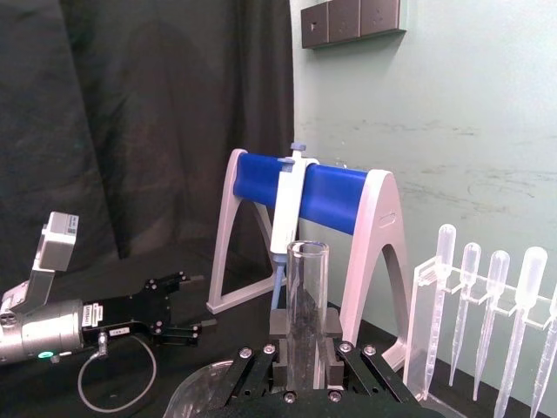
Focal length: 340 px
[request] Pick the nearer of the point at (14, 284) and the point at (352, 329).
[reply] the point at (352, 329)
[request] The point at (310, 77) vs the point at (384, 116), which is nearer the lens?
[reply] the point at (384, 116)
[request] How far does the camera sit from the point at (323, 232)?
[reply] 101.0 cm
